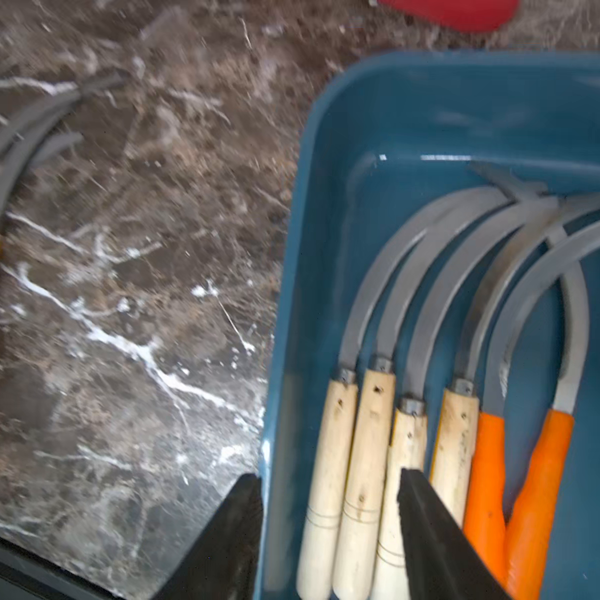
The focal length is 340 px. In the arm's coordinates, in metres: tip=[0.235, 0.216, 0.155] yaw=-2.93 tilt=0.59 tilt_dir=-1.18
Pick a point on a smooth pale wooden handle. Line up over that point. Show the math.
Smooth pale wooden handle: pixel (370, 442)
Where the gripper would land: (356, 405)
Gap right in the image ≈ 0.009 m
Gap up in the image ≈ -0.020 m
Image right, in the arm's axes = (cos(yaw), sin(yaw)) = (cos(-2.93), sin(-2.93)) = (-0.978, -0.210)
Image up, in the arm's axes = (-sin(yaw), cos(yaw)) = (0.210, -0.978)
Move = gap right × image right + gap up × image up = 0.009 × (-0.978, -0.210) + (-0.020) × (0.210, -0.978) = (-0.013, 0.018) m
Goal = tip + move = (0.235, 0.216) + (-0.013, 0.018) = (0.222, 0.234) m
Length of the move = √((-0.013)² + 0.018²) = 0.022 m
Already lined up (within 0.02 m)? 0.022 ≥ 0.02, so no
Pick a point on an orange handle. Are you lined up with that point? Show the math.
Orange handle: pixel (533, 511)
Where the gripper would land: (356, 405)
Gap right in the image ≈ 0.106 m
Gap up in the image ≈ -0.057 m
Image right, in the arm's axes = (cos(yaw), sin(yaw)) = (cos(-2.93), sin(-2.93)) = (-0.978, -0.210)
Image up, in the arm's axes = (-sin(yaw), cos(yaw)) = (0.210, -0.978)
Move = gap right × image right + gap up × image up = 0.106 × (-0.978, -0.210) + (-0.057) × (0.210, -0.978) = (-0.116, 0.033) m
Goal = tip + move = (0.235, 0.216) + (-0.116, 0.033) = (0.119, 0.249) m
Length of the move = √((-0.116)² + 0.033²) = 0.121 m
Lined up (within 0.02 m)? 0.121 ≥ 0.02, so no
